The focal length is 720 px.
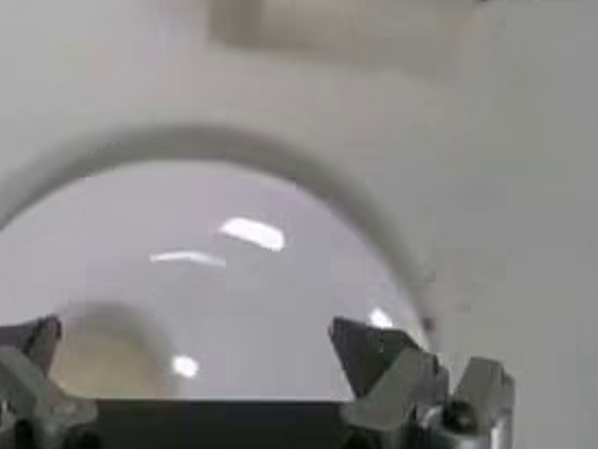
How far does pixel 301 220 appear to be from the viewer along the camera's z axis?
43.9 centimetres

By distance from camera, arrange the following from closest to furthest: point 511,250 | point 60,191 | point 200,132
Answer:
point 60,191
point 200,132
point 511,250

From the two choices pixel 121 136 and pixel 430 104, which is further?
pixel 430 104

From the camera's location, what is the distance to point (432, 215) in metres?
0.485

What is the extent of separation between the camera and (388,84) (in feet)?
1.552

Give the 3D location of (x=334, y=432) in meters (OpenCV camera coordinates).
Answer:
(0.007, 0.044, 0.162)

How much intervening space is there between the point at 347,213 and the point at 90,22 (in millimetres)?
199

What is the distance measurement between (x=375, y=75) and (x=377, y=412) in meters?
0.336

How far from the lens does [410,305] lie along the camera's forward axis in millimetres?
460

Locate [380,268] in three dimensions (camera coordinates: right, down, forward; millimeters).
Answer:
(46, 25, 450)

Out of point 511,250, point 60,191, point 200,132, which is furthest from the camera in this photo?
point 511,250

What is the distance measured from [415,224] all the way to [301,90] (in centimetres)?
11.3

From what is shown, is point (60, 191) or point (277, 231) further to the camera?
point (277, 231)

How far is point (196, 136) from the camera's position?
0.436 m

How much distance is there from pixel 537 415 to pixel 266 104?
0.885 feet

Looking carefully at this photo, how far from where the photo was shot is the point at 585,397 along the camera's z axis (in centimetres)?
52.3

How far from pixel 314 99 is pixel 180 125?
87mm

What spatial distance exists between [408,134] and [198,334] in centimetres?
18.4

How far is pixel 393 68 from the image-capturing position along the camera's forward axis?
474 mm

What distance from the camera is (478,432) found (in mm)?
160

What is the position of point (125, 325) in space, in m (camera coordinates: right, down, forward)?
(-0.104, 0.060, 0.423)

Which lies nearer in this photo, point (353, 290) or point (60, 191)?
point (60, 191)

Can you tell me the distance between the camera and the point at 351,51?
0.465m
